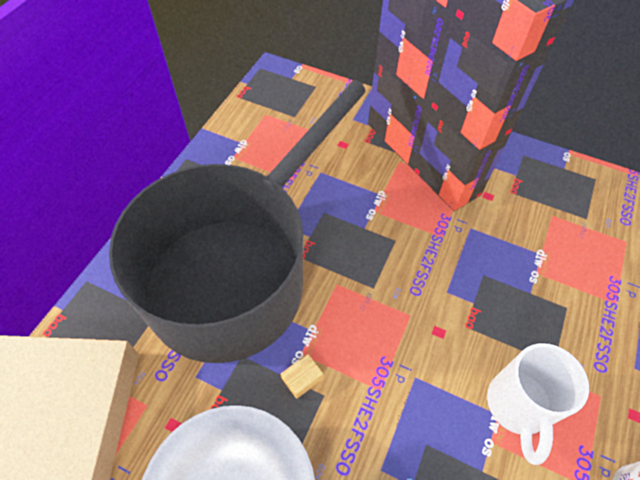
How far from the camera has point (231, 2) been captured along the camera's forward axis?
1981 millimetres

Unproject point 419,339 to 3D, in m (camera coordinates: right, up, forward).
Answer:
(0.117, -0.117, 0.577)

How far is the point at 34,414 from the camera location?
19.12 inches

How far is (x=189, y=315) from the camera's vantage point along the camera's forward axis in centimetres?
58.6

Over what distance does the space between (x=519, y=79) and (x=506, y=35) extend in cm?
5.4

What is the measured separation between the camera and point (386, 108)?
694 mm

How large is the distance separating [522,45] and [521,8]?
32 mm

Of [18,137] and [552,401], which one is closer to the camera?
[552,401]

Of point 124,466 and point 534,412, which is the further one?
point 124,466

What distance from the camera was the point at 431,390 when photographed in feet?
1.791

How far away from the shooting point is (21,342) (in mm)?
525

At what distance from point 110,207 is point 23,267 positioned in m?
0.212

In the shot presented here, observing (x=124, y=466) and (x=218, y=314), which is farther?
(x=218, y=314)

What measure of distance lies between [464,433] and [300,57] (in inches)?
61.74

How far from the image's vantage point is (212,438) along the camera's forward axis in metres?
0.500

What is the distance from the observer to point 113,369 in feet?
1.674

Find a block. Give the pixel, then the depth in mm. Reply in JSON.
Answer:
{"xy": [302, 376], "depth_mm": 534}

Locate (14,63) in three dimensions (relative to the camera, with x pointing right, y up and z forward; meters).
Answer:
(-0.434, 0.251, 0.700)
